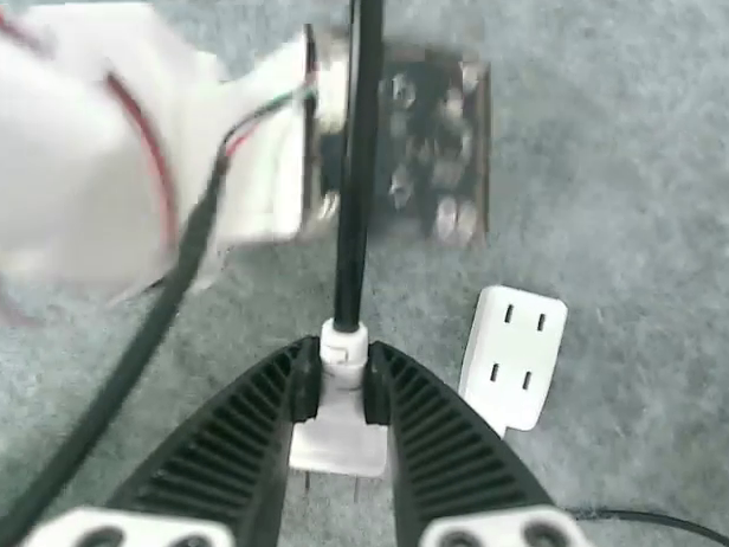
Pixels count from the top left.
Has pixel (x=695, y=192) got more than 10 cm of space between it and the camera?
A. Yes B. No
A
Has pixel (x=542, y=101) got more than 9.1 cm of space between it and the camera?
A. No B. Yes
B
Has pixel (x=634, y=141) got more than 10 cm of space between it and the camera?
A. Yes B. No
A
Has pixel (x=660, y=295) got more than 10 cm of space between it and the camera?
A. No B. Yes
B
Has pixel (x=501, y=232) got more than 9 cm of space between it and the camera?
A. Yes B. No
A
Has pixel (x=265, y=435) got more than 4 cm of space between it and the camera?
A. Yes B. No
A
